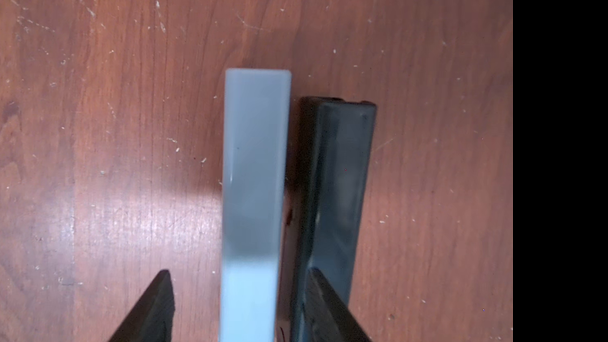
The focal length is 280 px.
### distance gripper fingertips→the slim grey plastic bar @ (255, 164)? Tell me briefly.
Close to 4.2cm.

